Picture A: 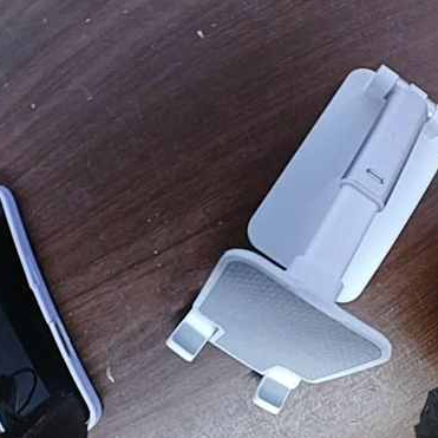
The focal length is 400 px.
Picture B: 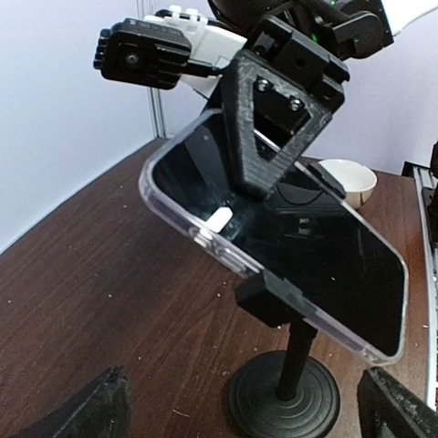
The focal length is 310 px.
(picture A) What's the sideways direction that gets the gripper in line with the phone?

Left.

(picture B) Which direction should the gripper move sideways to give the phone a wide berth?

Left.

